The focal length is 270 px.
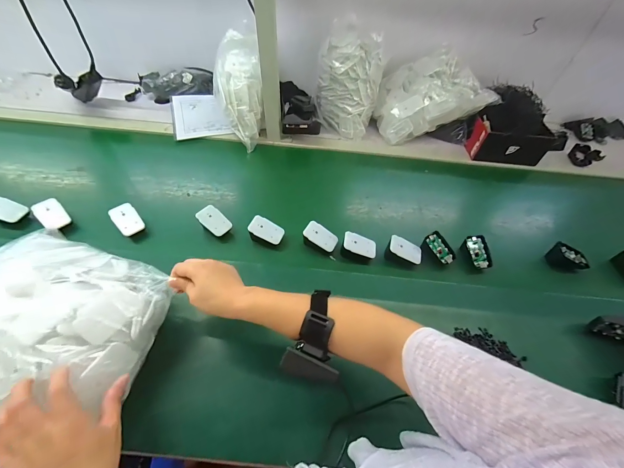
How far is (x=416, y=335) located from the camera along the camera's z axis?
28.6cm

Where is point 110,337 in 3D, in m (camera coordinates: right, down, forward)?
(-0.253, 0.130, 0.342)

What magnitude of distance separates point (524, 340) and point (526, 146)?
0.54m

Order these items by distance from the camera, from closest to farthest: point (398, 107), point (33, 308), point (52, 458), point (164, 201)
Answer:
1. point (52, 458)
2. point (33, 308)
3. point (164, 201)
4. point (398, 107)

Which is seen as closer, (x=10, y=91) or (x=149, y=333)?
(x=149, y=333)

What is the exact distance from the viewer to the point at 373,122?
0.82 metres

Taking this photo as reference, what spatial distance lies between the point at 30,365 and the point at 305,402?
1.105 ft

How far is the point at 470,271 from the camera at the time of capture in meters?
0.55

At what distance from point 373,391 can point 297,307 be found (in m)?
0.18

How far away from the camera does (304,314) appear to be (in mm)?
323

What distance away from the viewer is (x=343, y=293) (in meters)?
0.56

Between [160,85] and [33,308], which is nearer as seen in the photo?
[33,308]

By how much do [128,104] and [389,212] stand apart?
0.84m

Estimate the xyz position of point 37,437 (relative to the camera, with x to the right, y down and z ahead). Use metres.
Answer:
(-0.258, 0.192, 0.257)

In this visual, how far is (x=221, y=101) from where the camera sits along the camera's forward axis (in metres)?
0.71

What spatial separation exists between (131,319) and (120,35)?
938mm

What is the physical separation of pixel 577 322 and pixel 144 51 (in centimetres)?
134.2

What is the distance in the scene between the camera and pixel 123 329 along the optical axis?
35.1cm

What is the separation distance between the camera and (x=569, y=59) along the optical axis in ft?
2.38

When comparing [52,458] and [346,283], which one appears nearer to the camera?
[52,458]

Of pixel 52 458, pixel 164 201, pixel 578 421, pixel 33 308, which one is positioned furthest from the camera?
pixel 164 201

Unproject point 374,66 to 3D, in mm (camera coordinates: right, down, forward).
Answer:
(158, -421, 685)

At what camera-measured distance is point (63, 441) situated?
261mm
